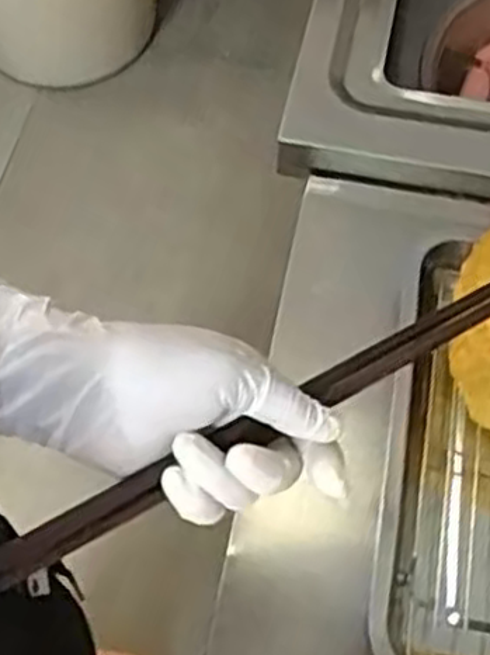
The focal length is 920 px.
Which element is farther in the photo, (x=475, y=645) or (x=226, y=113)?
(x=226, y=113)

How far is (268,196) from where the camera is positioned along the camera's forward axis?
166.7cm

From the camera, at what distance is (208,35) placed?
1660mm

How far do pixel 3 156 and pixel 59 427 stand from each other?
60.70 inches

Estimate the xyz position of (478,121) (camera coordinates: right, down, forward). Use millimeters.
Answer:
(183, -161, 714)

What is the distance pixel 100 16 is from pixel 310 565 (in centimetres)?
127.5

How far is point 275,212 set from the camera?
1.677 metres

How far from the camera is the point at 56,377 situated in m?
0.366

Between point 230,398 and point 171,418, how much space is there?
0.025m

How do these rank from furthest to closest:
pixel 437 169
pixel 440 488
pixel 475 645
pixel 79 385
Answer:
pixel 437 169
pixel 440 488
pixel 475 645
pixel 79 385

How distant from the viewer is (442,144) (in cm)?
69.2

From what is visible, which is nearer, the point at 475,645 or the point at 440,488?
the point at 475,645

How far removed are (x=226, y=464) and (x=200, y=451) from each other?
0.012 m

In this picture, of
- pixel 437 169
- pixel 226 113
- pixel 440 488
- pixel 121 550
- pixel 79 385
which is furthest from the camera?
pixel 226 113

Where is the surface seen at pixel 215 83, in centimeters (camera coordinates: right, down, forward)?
(-5.4, -44.3, 165.7)

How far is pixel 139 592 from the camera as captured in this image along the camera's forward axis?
50.62 inches

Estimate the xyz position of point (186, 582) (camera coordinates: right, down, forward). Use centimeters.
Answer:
(-7.9, 34.0, 126.5)

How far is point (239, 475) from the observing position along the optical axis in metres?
0.384

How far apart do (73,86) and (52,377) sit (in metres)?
1.473

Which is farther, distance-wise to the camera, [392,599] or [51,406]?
[392,599]

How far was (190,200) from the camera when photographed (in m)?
1.731

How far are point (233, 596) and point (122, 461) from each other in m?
0.362

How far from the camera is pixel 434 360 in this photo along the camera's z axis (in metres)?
0.633
